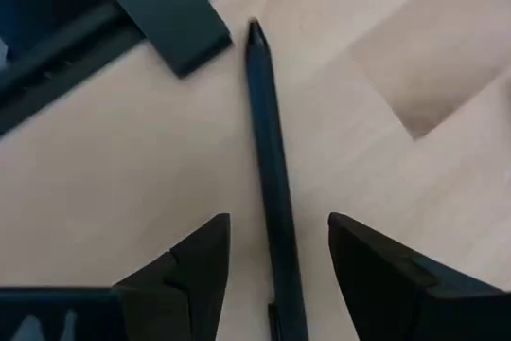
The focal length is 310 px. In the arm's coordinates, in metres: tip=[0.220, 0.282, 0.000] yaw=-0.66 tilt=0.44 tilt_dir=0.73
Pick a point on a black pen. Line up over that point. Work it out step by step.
Black pen: pixel (272, 190)
Spot straight below the gripper: (278, 223)
Gap right in the image: about -0.002 m
Gap up in the image: about 0.011 m
Image right, in the arm's axes = (cos(yaw), sin(yaw)) = (cos(-0.66), sin(-0.66)) = (0.790, -0.613)
Image up, in the arm's axes = (-sin(yaw), cos(yaw)) = (0.613, 0.790)
Move = gap right * image right + gap up * image up = -0.002 * (0.790, -0.613) + 0.011 * (0.613, 0.790) = (0.005, 0.010) m
New position = tip + move = (0.220, 0.282) + (0.005, 0.010) = (0.225, 0.292) m
Distance to move = sqrt(0.005^2 + 0.010^2) = 0.011 m
Lined up before moving (within 0.02 m)? 0.011 < 0.02, so yes
